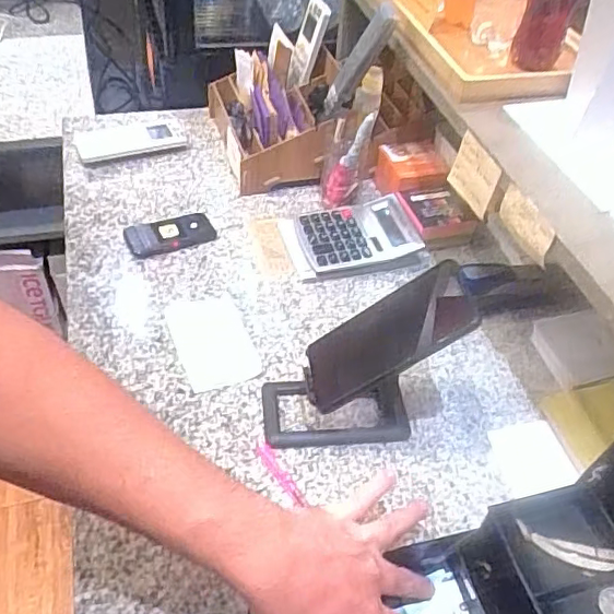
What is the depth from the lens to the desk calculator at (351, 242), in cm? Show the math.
Edges: (288, 252), (413, 225)
Actual span across the line of sight ~ 15.5 cm
Apparent span = sqrt((413 - 288)**2 + (252 - 225)**2) = 128 px
Focal length ~ 630 px
Depth = focal length * actual span / apparent span = 630 * 15.5 / 128 = 76.3 cm
